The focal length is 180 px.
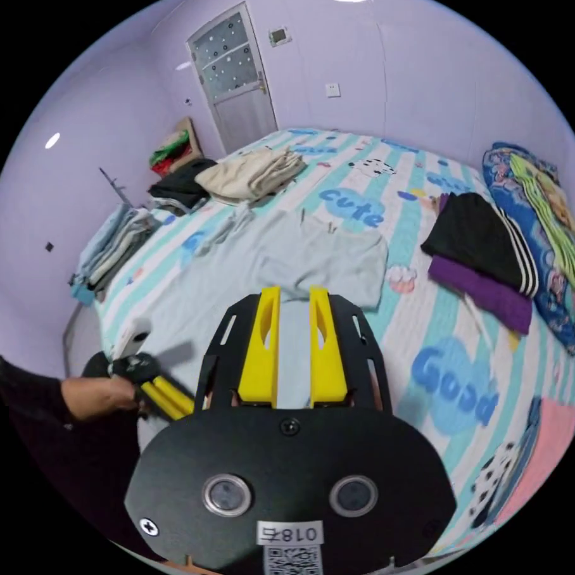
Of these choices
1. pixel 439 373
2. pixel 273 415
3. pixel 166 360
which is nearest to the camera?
pixel 273 415

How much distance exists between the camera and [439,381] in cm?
22.4

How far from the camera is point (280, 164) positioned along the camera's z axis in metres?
0.571

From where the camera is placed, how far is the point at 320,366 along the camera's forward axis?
0.223 ft

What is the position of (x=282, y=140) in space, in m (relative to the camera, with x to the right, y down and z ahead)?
(-0.048, -1.025, 0.999)

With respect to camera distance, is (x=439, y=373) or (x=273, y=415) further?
(x=439, y=373)

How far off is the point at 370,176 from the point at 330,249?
444 mm

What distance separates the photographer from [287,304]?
360mm

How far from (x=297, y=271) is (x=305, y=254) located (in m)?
0.051

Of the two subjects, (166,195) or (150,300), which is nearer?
(150,300)

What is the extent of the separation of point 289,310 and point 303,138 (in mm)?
1225

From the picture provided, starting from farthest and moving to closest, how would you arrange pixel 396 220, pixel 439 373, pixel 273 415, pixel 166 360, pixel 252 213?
1. pixel 252 213
2. pixel 396 220
3. pixel 166 360
4. pixel 439 373
5. pixel 273 415

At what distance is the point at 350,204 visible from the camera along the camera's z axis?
1.640 ft

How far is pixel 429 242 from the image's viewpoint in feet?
1.071

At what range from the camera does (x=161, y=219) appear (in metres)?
0.676

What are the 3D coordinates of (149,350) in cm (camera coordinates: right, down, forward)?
(-35.1, 15.6, 35.5)

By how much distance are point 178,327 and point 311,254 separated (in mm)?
364

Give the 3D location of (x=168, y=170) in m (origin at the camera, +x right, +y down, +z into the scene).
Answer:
(-1.488, -1.448, 1.641)

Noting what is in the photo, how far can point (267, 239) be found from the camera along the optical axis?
18.55 inches

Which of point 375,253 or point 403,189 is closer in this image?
point 375,253

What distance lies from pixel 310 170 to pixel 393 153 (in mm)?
528

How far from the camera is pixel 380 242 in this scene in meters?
0.388

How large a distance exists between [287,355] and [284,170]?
0.615 m
